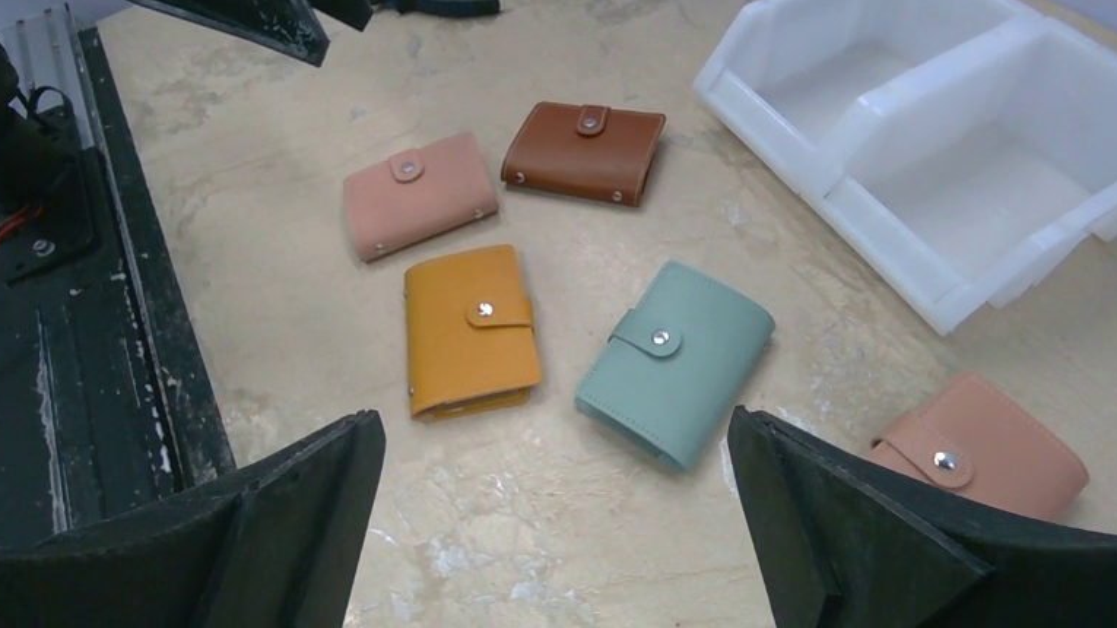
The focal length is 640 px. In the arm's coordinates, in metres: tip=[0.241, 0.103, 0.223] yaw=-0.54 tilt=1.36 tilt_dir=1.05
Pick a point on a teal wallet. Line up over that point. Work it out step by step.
Teal wallet: at (663, 383)
Where the gripper would land: (610, 600)
Gap right in the picture: about 0.037 m
Gap up in the picture: about 0.102 m
Picture right, in the arm's axes = (cos(yaw), sin(yaw)) = (cos(-0.54), sin(-0.54)) = (0.858, -0.514)
Picture up, in the arm's axes = (-sin(yaw), cos(yaw)) = (0.514, 0.858)
Move = gap right * picture right + gap up * picture up = 0.037 * (0.858, -0.514) + 0.102 * (0.514, 0.858) = (0.084, 0.068) m
New position = tip + move = (0.241, 0.103) + (0.084, 0.068) = (0.325, 0.171) m
Distance to move = sqrt(0.084^2 + 0.068^2) = 0.108 m
Lined up before the move (within 0.02 m)? 0.108 >= 0.02, so no
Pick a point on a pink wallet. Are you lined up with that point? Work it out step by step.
Pink wallet: at (422, 193)
Where the gripper would land: (610, 600)
Gap right in the picture: about -0.117 m
Gap up in the picture: about 0.263 m
Picture right, in the arm's axes = (cos(yaw), sin(yaw)) = (cos(-0.54), sin(-0.54)) = (0.858, -0.514)
Picture up, in the arm's axes = (-sin(yaw), cos(yaw)) = (0.514, 0.858)
Move = gap right * picture right + gap up * picture up = -0.117 * (0.858, -0.514) + 0.263 * (0.514, 0.858) = (0.035, 0.286) m
New position = tip + move = (0.241, 0.103) + (0.035, 0.286) = (0.276, 0.389) m
Distance to move = sqrt(0.035^2 + 0.286^2) = 0.288 m
Lined up (within 0.02 m)? 0.288 >= 0.02, so no
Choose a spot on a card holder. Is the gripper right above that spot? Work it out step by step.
Card holder: at (473, 361)
Where the gripper would land: (610, 600)
Gap right in the picture: about -0.073 m
Gap up in the picture: about 0.129 m
Picture right, in the arm's axes = (cos(yaw), sin(yaw)) = (cos(-0.54), sin(-0.54)) = (0.858, -0.514)
Picture up, in the arm's axes = (-sin(yaw), cos(yaw)) = (0.514, 0.858)
Move = gap right * picture right + gap up * picture up = -0.073 * (0.858, -0.514) + 0.129 * (0.514, 0.858) = (0.004, 0.148) m
New position = tip + move = (0.241, 0.103) + (0.004, 0.148) = (0.245, 0.251) m
Distance to move = sqrt(0.004^2 + 0.148^2) = 0.148 m
Lined up (within 0.02 m)? 0.148 >= 0.02, so no
